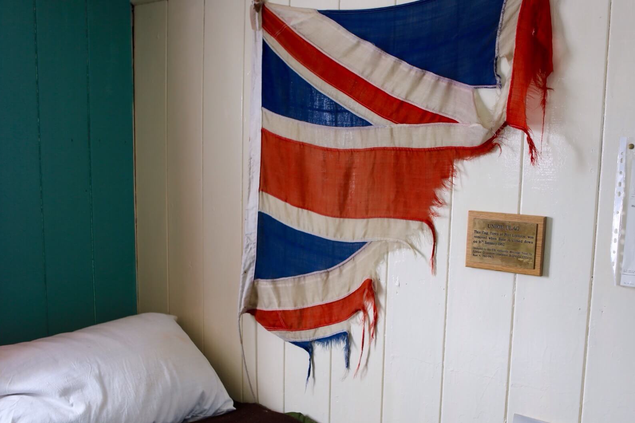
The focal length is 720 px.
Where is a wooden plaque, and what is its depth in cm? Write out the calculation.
Position in the image: (505, 242)
Edges: (467, 234), (542, 250)
Span in the image = √((542 - 467)² + (250 - 234)²) = 77 px
Physical span ≈ 15.5 cm
Distance from the camera = focal length · physical span / span in the image = 720 · 15.5 / 77 = 144.9 cm
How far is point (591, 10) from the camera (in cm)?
135.2
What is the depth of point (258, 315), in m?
1.87
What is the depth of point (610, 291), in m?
1.37
